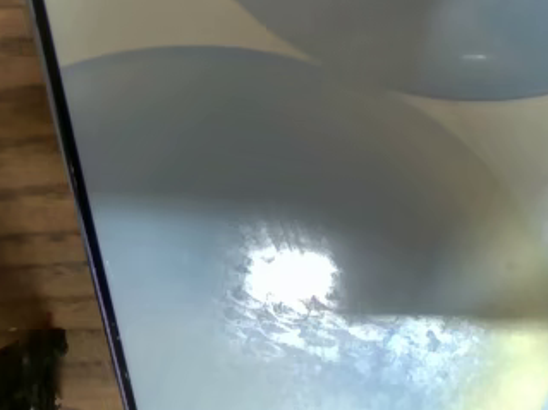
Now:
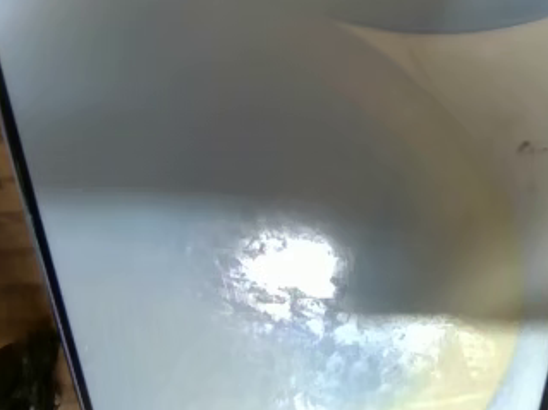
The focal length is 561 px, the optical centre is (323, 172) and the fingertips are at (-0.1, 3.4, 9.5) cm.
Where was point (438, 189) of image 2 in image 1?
[479, 236]
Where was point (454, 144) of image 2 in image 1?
[494, 195]
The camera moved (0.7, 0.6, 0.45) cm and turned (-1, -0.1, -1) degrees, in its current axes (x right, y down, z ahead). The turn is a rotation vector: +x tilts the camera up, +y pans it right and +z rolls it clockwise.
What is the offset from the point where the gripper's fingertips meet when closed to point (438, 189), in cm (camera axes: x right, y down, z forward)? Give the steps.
Match in image 1: (479, 236)
Lens distortion: small
Corrected for the turn = (479, 236) rotated by (1, 0.1, 1) degrees = (479, 229)
Disparity in x = 479 - 438 = 41 px
Pixels from centre = 479 - 323 = 156 px
Depth = (focal length * move right - pixels from centre * move ahead) / disparity = (561 * 0.7 - 156 * 0.45) / 41 = (392.7 - 70.2) / 41 = 322.5 / 41 = 7.9 cm
Right of the camera = (x - centre x) * depth / focal length = (438 - 323) * 7.9 / 561 = 1.6 cm
Down from the camera = (y - centre y) * depth / focal length = (189 - 172) * 7.9 / 561 = 0.2 cm
Offset = (right, down, depth) - fingertips = (1.6, 0.2, 7.9) - (-0.1, 3.4, 9.5) = (1.7, -3.2, -1.6) cm
Between the fingers? no
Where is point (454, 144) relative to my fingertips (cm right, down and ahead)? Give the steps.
Match in image 1: (494, 195)
Lens distortion: small
Corrected for the turn = (494, 195) rotated by (1, 0.1, 1) degrees = (495, 188)
Disparity in y = 188 - 144 = 44 px
Pixels from centre = 188 - 172 = 16 px
Depth = (focal length * move down - pixels from centre * move ahead) / disparity = (561 * 0.6 - 16 * 0.45) / 44 = (336.6 - 7.2) / 44 = 329.4 / 44 = 7.5 cm
Right of the camera = (x - centre x) * depth / focal length = (454 - 323) * 7.5 / 561 = 1.8 cm
Down from the camera = (y - centre y) * depth / focal length = (144 - 172) * 7.5 / 561 = -0.4 cm
Offset = (right, down, depth) - fingertips = (1.8, -0.4, 7.5) - (-0.1, 3.4, 9.5) = (1.9, -3.8, -2.0) cm
Between the fingers? no
